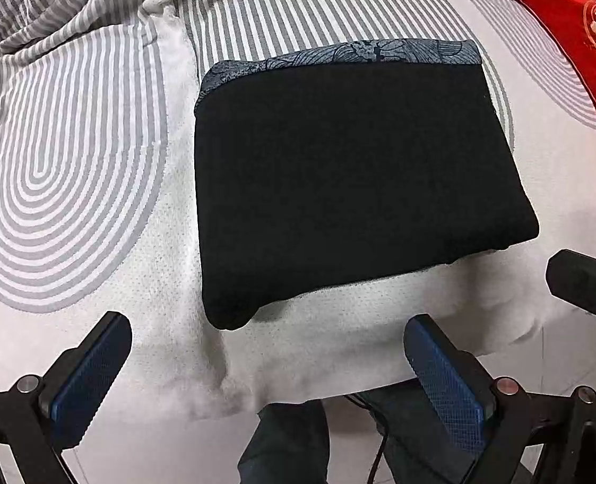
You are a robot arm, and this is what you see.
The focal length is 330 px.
point column 68, row 244 camera range: 264 mm
point column 452, row 236 observed depth: 216 mm
depth at point column 443, row 159: 223 mm
nearest pick (point column 247, row 310, point column 43, row 276): Point column 247, row 310
point column 113, row 443 camera distance: 681 mm
camera range to point column 52, row 6: 240 mm
